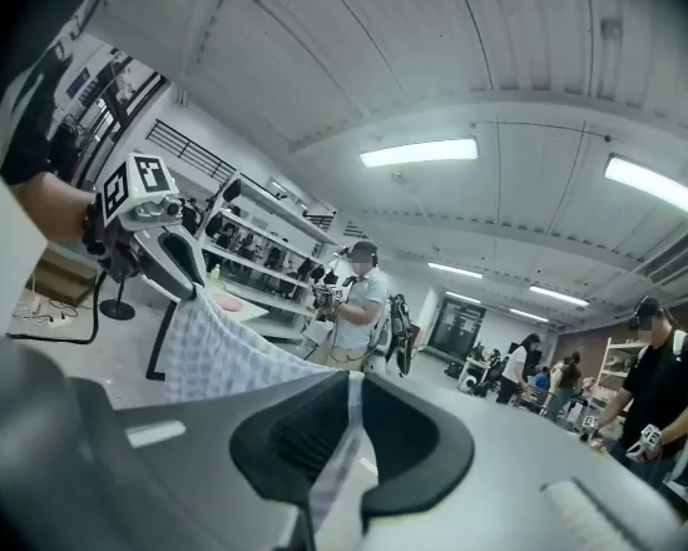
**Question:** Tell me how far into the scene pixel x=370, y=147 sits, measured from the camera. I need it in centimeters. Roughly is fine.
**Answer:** About 207 centimeters.

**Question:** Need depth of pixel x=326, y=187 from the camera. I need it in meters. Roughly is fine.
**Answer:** 3.49 meters.

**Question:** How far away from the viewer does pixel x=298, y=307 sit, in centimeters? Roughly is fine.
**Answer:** Approximately 310 centimeters.

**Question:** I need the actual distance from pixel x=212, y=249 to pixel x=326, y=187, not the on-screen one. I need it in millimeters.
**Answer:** My estimate is 2426 millimeters.

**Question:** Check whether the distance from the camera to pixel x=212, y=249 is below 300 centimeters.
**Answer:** Yes.

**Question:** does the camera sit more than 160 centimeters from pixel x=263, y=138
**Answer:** Yes.

